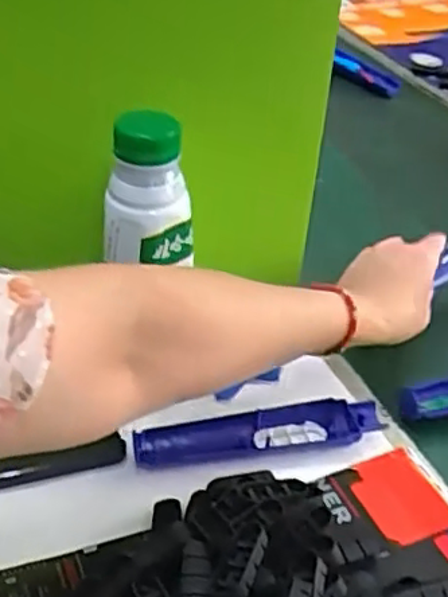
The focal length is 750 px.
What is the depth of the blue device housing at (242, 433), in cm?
51.6
